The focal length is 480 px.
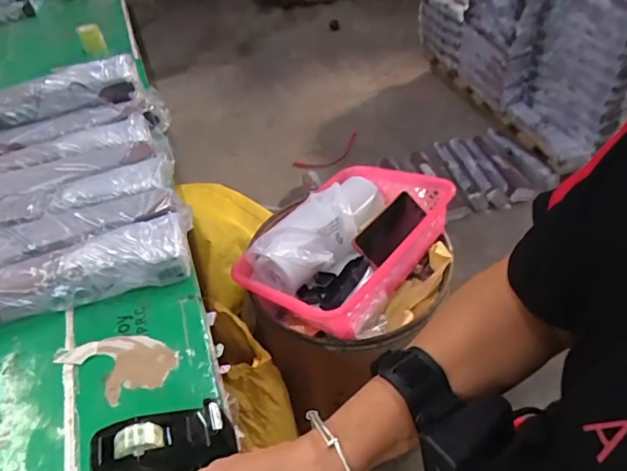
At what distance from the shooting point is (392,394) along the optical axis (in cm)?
32.7

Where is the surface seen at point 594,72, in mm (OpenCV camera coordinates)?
(704, -407, 1207)

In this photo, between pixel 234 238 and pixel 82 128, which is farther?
pixel 234 238

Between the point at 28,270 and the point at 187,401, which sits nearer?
the point at 187,401

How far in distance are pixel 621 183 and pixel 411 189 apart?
0.58 meters

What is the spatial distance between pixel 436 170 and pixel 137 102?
40.67 inches

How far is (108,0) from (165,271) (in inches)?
44.40

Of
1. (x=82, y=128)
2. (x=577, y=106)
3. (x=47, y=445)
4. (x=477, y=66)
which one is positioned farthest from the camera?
(x=477, y=66)

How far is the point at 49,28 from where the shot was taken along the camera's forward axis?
1358 mm

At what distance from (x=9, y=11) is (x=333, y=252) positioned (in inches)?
45.52

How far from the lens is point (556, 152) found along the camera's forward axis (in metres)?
1.36

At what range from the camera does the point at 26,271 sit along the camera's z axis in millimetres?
580

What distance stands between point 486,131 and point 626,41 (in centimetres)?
55.4

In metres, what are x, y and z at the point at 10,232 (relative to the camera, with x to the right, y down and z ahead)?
(-0.398, -0.004, 0.641)

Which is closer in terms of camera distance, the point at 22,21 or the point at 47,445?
the point at 47,445

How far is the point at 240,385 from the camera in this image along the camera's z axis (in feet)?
2.48

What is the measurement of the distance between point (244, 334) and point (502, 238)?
890 millimetres

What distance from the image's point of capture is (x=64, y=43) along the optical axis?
4.437 ft

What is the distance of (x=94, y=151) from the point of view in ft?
2.47

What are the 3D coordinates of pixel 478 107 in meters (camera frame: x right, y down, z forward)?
(0.552, -0.426, 1.615)

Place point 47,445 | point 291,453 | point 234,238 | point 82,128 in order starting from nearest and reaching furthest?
point 291,453 < point 47,445 < point 82,128 < point 234,238

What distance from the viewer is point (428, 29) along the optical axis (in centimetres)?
180.0

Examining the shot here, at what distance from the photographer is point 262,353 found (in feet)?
2.49
